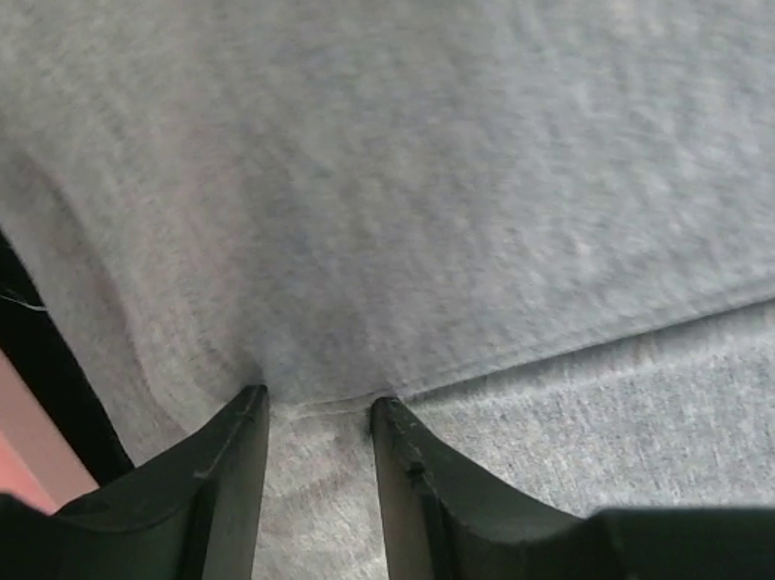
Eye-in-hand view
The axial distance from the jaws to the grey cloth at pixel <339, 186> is two centimetres.
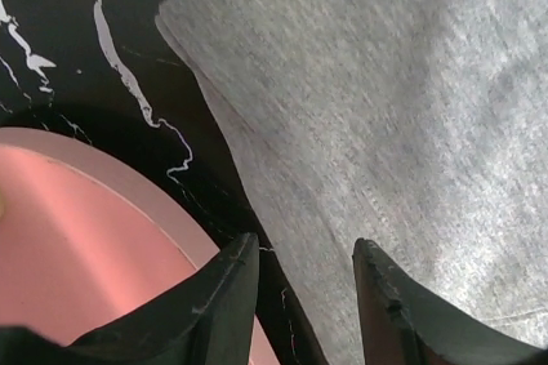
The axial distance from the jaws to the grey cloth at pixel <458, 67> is four centimetres.
